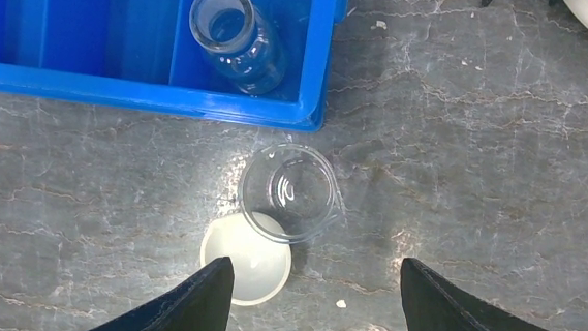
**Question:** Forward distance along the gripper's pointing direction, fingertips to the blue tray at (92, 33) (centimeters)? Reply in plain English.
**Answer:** The forward offset of the blue tray at (92, 33) from the gripper's fingertips along the gripper's pointing direction is 19.8 cm.

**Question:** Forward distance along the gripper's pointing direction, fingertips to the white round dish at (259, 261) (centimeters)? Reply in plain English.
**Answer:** The forward offset of the white round dish at (259, 261) from the gripper's fingertips along the gripper's pointing direction is 7.8 cm.

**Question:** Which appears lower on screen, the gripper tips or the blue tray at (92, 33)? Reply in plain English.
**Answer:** In the picture, the gripper tips appear lower than the blue tray at (92, 33).

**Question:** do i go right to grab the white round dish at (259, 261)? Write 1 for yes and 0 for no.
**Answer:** 0

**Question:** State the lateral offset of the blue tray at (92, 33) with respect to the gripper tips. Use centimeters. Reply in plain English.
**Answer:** The sideways correction needed to align the end effector with the blue tray at (92, 33) is 15.8 cm to the left.

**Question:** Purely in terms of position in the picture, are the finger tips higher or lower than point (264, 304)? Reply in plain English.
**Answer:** In the picture, the finger tips appear higher than point (264, 304).

